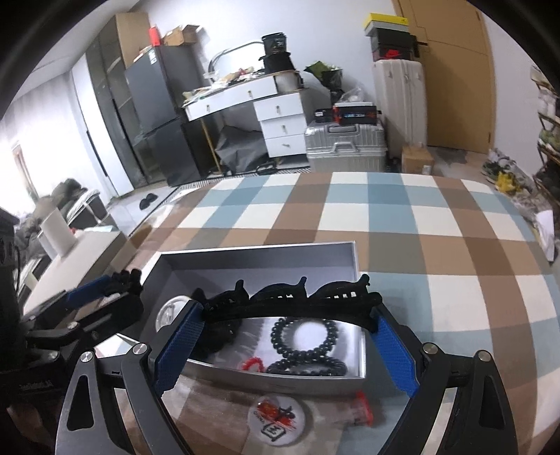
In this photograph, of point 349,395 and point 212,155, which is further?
point 212,155

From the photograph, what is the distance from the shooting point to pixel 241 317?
0.345ft

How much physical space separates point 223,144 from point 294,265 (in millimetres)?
1826

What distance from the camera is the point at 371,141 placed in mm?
1040

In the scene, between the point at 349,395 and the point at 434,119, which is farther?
the point at 434,119

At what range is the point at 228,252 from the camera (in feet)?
0.573

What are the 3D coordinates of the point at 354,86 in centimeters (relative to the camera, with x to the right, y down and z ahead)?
(53.0, -122.4, 130.7)

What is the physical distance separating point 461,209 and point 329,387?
11.69 inches

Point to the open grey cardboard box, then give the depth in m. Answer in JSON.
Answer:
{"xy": [353, 256], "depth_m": 0.147}

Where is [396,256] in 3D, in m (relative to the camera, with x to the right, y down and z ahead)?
(0.116, 0.014, 0.208)

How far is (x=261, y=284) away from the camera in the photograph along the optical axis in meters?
0.182

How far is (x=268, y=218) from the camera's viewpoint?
12.26 inches

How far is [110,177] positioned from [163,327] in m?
3.303

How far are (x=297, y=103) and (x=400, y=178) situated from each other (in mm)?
1205

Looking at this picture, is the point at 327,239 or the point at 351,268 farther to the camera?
the point at 327,239

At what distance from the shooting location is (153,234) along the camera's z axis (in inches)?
14.12

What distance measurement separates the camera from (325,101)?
4.831ft

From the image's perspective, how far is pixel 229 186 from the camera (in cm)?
43.7
